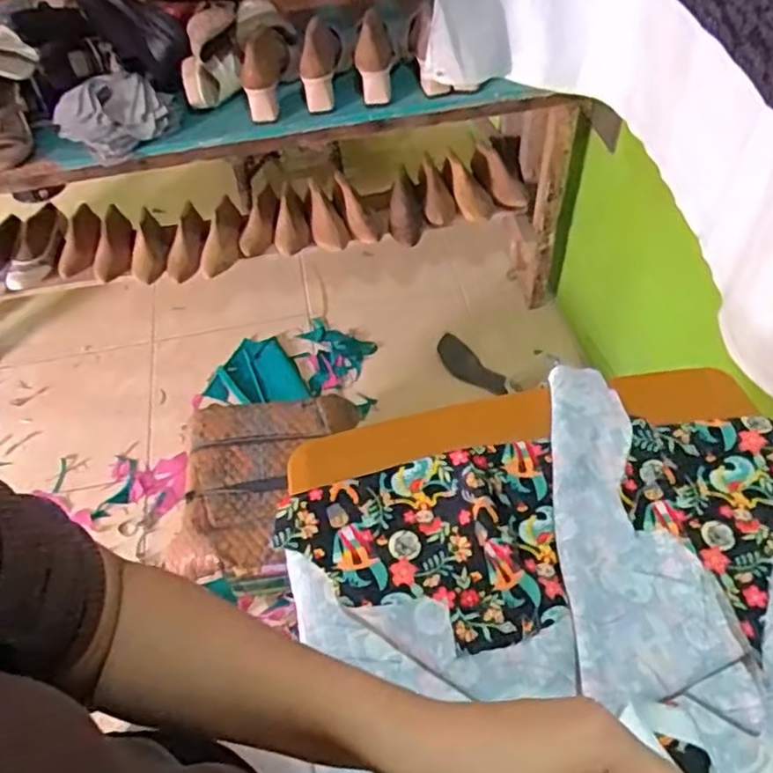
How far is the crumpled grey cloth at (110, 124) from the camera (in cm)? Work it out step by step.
Edge pixels: (61, 138), (149, 82)
Real size ≈ 18.8 cm
Size in pixels = √((149 − 61)² + (138 − 82)²) = 104 px
Focal length ≈ 690 px
Distance from the camera = focal length × real size ÷ size in pixels = 690 × 18.8 ÷ 104 = 124.7 cm
